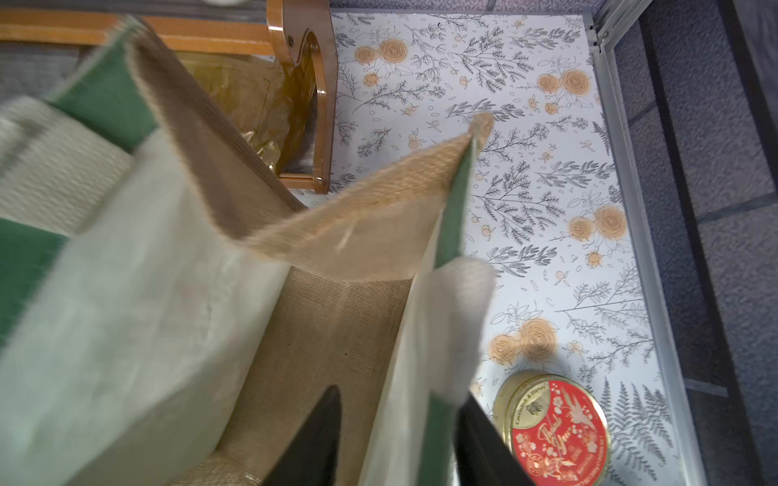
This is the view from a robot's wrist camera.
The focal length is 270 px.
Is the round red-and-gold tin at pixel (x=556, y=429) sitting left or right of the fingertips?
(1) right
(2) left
1

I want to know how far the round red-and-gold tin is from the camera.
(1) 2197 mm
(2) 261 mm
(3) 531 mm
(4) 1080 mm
2

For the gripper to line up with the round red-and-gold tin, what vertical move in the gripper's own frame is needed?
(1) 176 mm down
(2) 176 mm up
1

